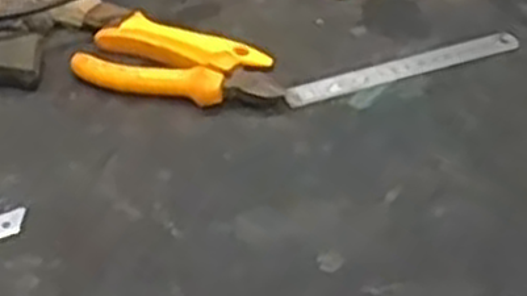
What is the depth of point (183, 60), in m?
0.685
